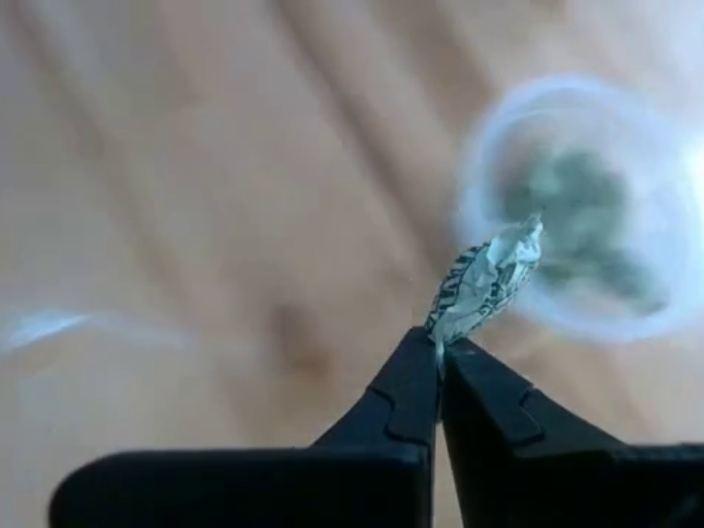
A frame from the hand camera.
**Question:** Give me the depth of the surface at (666, 229). Measure in metres.
**Answer:** About 0.236 m.

**Question:** Is the surface at (524, 206) more than 0.16 m from where the picture was taken?
**Answer:** Yes.

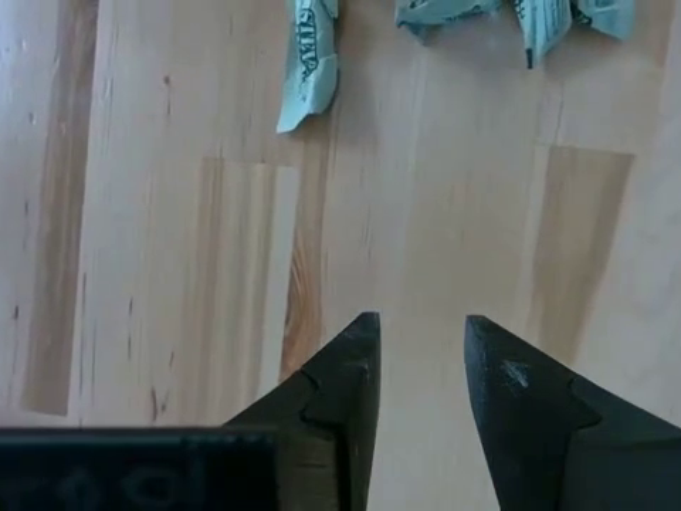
**Question:** Give me the depth of the surface at (290, 151). Measure in metres.
**Answer:** About 0.182 m.

**Question:** Is the surface at (97, 27) more than 0.09 m from where the picture was taken?
**Answer:** Yes.

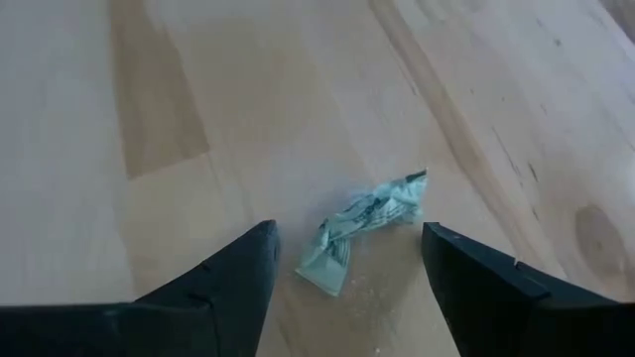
**Question:** Give me the depth of the surface at (214, 157). Measure in metres.
**Answer:** About 0.111 m.

**Question:** Is the surface at (222, 267) more than 0.03 m from where the picture was taken?
**Answer:** Yes.

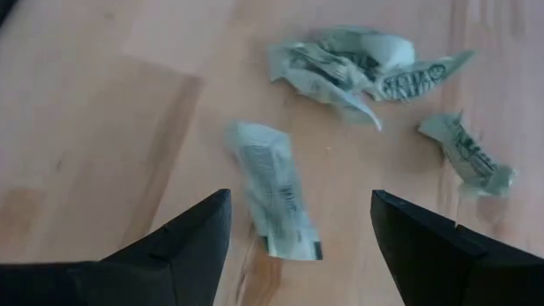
**Question:** Give me the depth of the surface at (353, 263). Measure in metres.
**Answer:** About 0.124 m.

**Question:** Is the surface at (119, 232) more than 0.05 m from where the picture was taken?
**Answer:** Yes.

